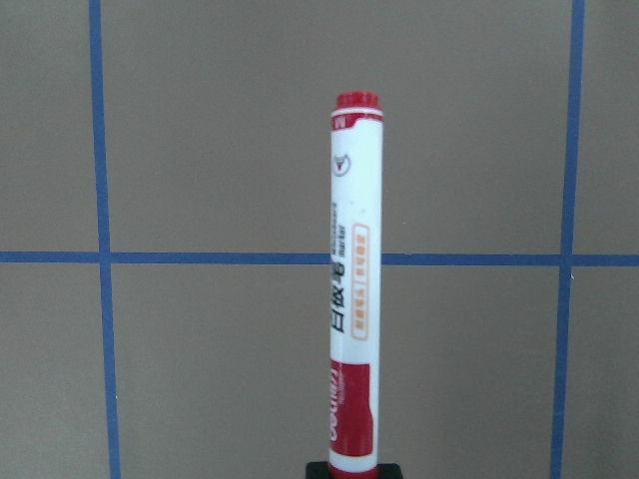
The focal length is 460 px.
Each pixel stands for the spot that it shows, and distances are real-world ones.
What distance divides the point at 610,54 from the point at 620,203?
122 millimetres

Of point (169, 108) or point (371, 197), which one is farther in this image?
point (169, 108)

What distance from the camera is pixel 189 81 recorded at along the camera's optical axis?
0.390 meters

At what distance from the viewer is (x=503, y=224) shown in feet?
1.292

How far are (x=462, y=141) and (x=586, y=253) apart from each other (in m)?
0.144

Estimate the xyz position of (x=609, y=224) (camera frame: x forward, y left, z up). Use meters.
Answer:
(0.391, -0.245, 0.015)

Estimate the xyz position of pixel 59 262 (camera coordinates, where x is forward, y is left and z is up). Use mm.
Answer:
(412, 231, -19)

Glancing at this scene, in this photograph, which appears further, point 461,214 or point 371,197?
point 461,214

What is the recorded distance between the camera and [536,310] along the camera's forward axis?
0.401m

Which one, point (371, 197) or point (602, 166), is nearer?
point (371, 197)

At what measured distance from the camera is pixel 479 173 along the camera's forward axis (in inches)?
15.34

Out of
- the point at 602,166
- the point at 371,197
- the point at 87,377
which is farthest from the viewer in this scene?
the point at 87,377

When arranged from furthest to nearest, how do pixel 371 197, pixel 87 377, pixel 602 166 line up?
pixel 87 377 > pixel 602 166 > pixel 371 197

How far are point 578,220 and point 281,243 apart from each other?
253 mm

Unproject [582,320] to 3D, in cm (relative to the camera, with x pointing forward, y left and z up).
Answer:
(40.1, -22.8, -6.9)

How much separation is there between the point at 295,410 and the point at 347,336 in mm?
323

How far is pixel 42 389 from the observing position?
42.6 centimetres

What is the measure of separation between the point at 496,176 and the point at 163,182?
284 millimetres

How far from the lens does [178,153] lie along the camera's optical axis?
15.63 inches

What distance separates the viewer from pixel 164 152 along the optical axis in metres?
0.397

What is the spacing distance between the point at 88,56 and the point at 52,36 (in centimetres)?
3.5

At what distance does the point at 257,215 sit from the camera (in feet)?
1.314

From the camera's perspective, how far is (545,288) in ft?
1.307
